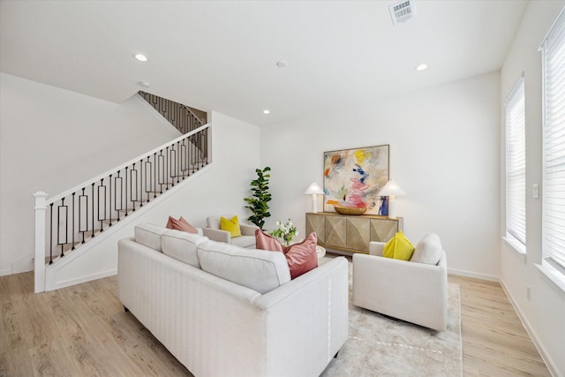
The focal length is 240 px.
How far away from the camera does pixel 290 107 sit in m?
4.72

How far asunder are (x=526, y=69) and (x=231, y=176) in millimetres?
4759

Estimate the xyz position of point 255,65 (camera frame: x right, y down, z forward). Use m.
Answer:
(-0.36, -1.63, 3.14)

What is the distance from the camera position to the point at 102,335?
2.07 meters

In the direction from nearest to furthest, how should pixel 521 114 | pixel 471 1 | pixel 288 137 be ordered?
pixel 471 1, pixel 521 114, pixel 288 137

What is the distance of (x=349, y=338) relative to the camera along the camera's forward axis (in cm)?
202

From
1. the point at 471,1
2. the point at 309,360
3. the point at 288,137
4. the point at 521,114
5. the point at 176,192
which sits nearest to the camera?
the point at 309,360

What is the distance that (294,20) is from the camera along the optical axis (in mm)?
2301

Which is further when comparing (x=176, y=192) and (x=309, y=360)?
(x=176, y=192)

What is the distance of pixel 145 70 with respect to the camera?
329cm

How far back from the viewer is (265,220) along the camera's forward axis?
5.95 m

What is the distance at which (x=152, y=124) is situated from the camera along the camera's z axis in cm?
536

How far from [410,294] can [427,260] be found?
0.35 m

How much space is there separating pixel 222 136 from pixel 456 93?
4284 mm

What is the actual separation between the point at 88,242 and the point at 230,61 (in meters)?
3.21

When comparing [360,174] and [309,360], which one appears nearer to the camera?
[309,360]

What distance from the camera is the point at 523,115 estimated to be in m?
2.47

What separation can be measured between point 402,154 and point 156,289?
397 cm

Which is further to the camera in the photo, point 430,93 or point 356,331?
point 430,93

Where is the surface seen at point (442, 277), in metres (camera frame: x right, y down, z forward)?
(1.36, 0.76, 2.02)

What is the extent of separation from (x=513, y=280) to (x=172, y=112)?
7037 millimetres

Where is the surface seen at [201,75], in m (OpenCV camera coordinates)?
(-1.17, -1.63, 3.43)

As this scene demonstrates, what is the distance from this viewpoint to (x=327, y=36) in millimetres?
2527
